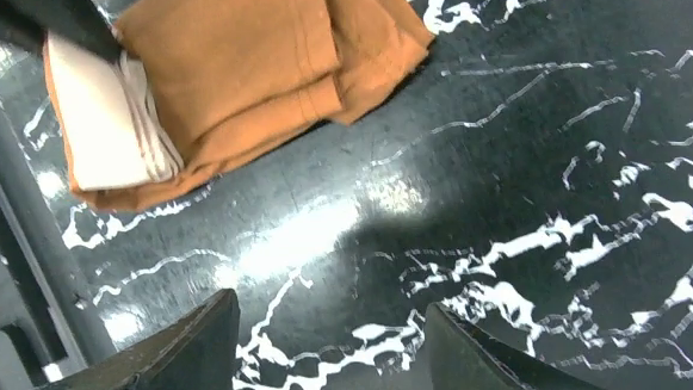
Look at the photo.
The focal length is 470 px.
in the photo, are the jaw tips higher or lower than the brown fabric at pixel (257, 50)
lower
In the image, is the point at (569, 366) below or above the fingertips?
below
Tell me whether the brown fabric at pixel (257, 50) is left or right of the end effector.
left
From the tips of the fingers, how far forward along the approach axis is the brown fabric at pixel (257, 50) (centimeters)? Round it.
12
